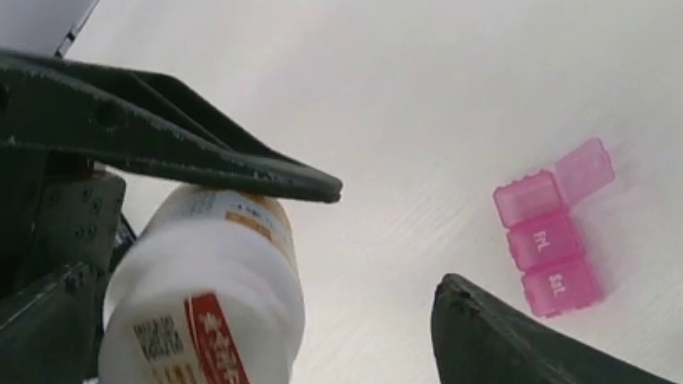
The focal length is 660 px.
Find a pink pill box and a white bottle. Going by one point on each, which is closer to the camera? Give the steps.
Pink pill box: pixel (547, 247), depth ≈ 39.3 cm
White bottle: pixel (205, 297), depth ≈ 13.4 cm
Depths: 13.4 < 39.3
Answer: white bottle
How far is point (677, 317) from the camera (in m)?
0.365
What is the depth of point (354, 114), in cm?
51.6
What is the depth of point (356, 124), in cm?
51.3
